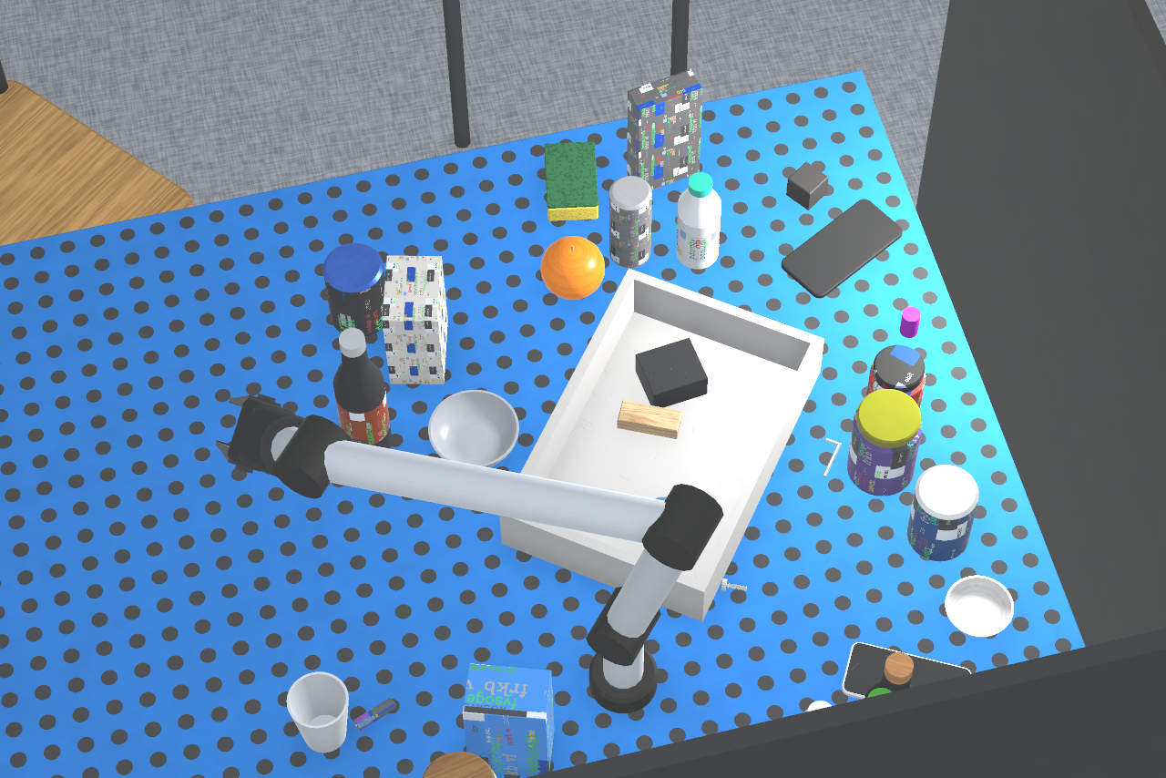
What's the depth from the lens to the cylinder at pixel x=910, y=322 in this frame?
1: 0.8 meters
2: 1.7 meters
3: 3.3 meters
3
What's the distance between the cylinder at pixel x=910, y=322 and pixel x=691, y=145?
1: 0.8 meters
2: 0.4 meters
2
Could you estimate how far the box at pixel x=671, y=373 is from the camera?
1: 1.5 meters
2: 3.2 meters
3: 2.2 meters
2
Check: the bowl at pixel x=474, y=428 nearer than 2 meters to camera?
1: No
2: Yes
1
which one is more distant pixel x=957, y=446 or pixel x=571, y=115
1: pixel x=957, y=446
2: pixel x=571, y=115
2
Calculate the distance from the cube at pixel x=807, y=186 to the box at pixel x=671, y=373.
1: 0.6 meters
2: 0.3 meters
2
